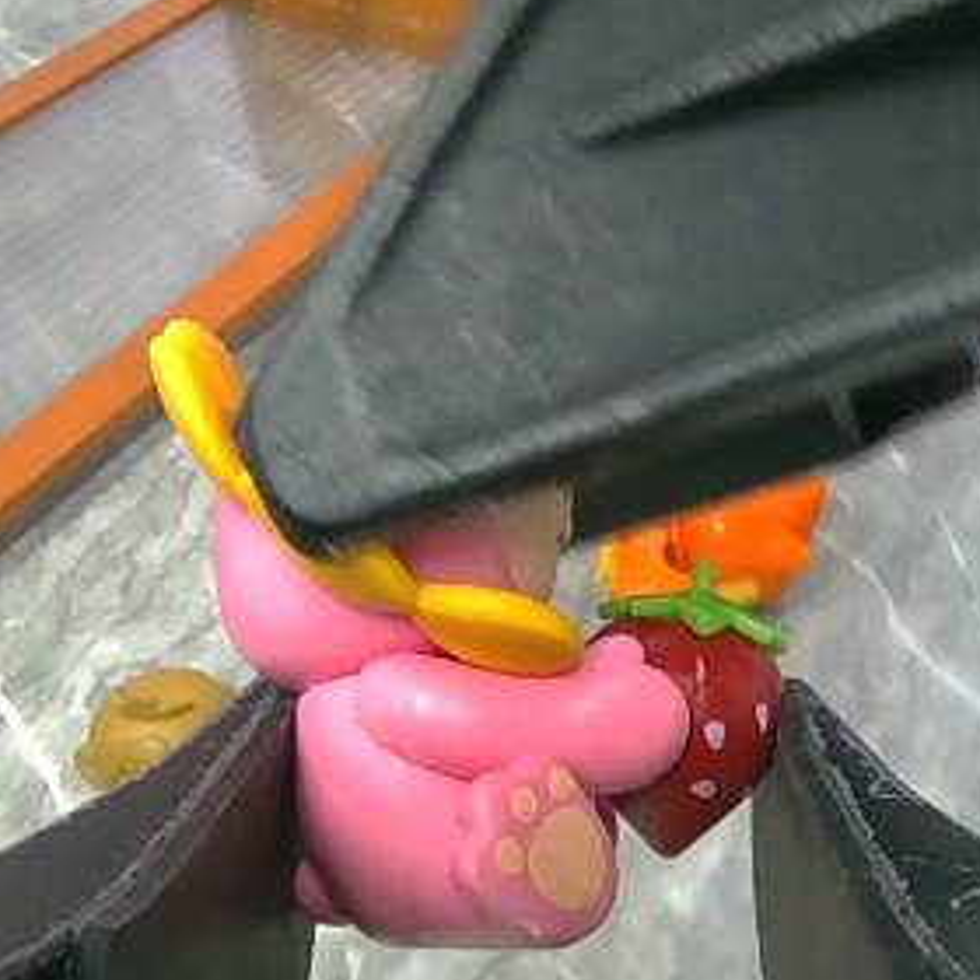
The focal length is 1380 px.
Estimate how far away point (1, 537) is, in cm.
41.6
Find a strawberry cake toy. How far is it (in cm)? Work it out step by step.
Pixel: (701, 638)
Edge pixels: (683, 592), (711, 828)
Span in pixels = √((711 - 683)² + (828 - 592)²) = 238 px
True span ≈ 2.2 cm
Distance from the camera = focal length × true span / span in pixels = 1380 × 2.2 / 238 = 12.8 cm
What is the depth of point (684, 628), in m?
0.12
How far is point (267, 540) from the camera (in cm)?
11.4
